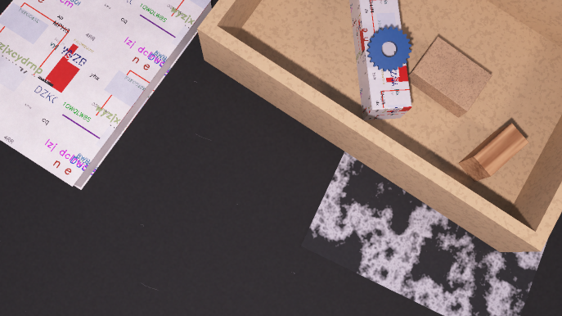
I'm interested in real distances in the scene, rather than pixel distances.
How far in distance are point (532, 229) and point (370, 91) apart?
7.98 inches

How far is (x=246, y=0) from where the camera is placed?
502mm

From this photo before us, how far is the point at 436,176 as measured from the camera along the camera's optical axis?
450 mm

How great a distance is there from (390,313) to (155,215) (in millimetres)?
262

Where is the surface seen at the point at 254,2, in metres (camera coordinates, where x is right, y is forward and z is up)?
(-0.029, 0.530, 0.166)

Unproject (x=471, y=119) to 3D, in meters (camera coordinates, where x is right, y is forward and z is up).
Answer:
(0.212, 0.540, 0.042)

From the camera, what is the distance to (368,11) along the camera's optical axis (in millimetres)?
512

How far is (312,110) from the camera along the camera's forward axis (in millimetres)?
473

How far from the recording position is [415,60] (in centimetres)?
55.0

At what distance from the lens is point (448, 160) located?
0.530m

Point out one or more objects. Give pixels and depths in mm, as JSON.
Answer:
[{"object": "gear", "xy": [396, 41], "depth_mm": 488}, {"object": "box", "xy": [449, 77], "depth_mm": 521}, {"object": "block", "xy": [493, 152], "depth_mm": 493}]

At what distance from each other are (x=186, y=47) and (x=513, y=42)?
1.221ft

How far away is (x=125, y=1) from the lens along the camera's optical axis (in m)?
0.518

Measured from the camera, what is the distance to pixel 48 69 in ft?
1.633

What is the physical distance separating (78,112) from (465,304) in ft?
1.443
